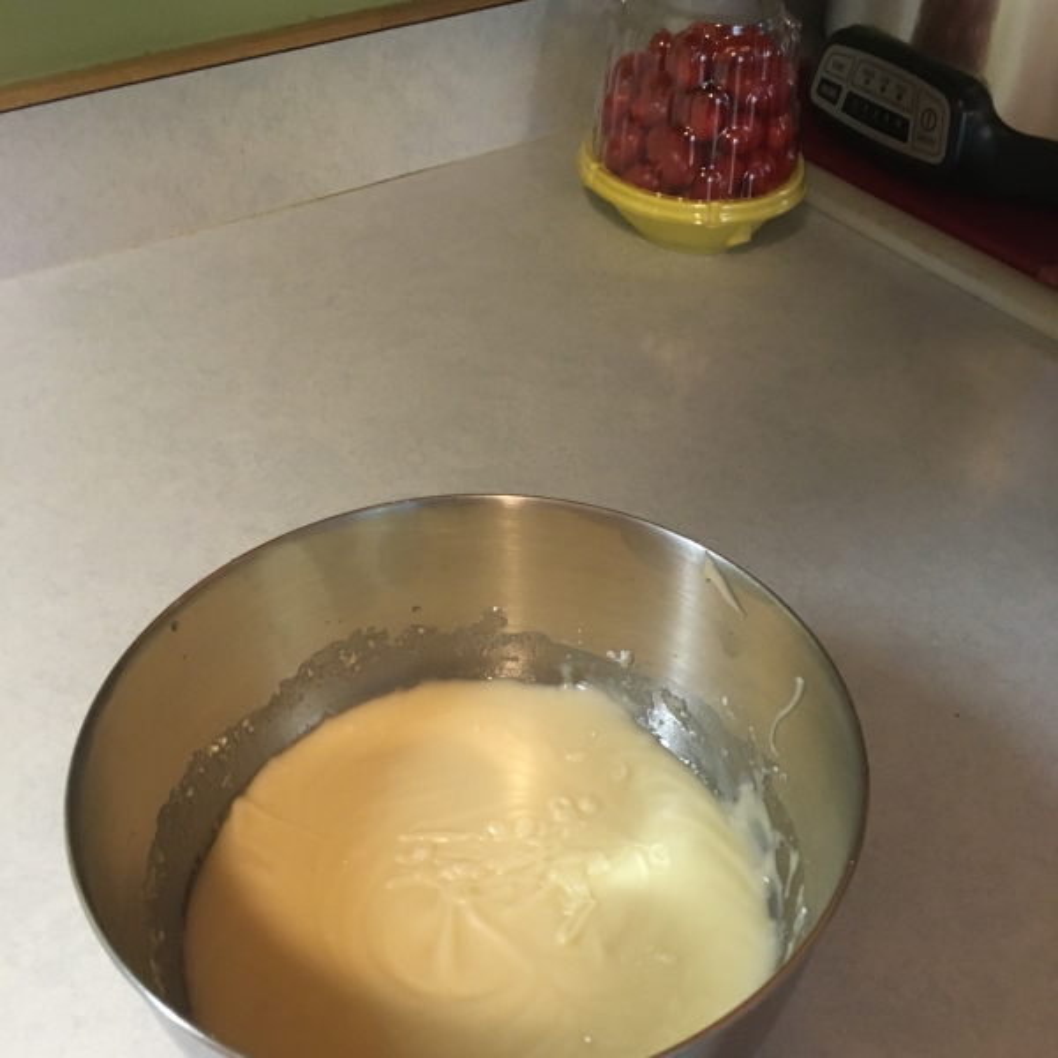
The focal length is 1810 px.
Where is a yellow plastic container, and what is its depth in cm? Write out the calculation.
Pixel: (688, 212)
Opposite edges: (584, 184), (790, 208)
Span in pixels = √((790 - 584)² + (208 - 184)²) = 207 px
Real span ≈ 10.2 cm
Depth = focal length · real span / span in pixels = 1810 · 10.2 / 207 = 89.2 cm
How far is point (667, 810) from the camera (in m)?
0.64
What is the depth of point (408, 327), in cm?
84.9
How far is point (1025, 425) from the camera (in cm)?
79.9
